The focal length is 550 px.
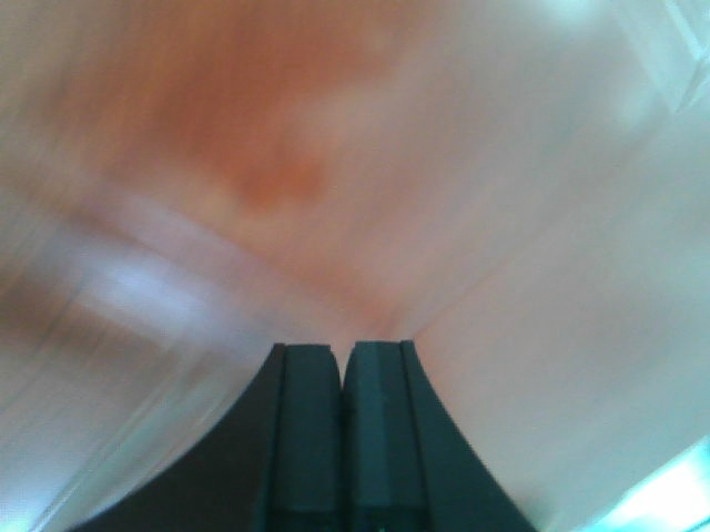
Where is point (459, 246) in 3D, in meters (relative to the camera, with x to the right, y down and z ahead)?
(0.042, 0.001, 0.197)

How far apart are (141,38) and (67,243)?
65 mm

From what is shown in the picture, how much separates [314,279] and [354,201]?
0.103ft

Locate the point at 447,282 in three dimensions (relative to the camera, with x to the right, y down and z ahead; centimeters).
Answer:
(3.9, 1.4, 20.3)

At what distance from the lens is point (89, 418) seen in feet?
0.625

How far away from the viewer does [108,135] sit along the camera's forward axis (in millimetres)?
156

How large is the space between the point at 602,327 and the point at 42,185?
21.9cm

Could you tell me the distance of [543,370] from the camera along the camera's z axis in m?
0.241

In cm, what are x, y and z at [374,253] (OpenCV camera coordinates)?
(1.1, 0.3, 19.0)

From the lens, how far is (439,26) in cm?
16.1

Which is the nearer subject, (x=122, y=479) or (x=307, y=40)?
(x=307, y=40)

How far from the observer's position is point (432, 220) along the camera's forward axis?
190 millimetres

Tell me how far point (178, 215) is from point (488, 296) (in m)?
0.118

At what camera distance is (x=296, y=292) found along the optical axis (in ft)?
0.629

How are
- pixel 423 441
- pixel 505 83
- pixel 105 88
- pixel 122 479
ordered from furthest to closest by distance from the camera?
pixel 122 479, pixel 505 83, pixel 105 88, pixel 423 441

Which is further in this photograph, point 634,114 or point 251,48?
point 634,114

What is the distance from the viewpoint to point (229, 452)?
77 mm

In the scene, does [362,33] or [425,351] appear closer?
[362,33]

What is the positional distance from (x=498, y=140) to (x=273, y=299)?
0.305ft

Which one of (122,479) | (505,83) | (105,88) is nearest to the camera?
(105,88)

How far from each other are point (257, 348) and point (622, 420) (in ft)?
0.615

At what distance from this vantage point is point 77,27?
5.58 inches

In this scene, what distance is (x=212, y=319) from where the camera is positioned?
18.9cm
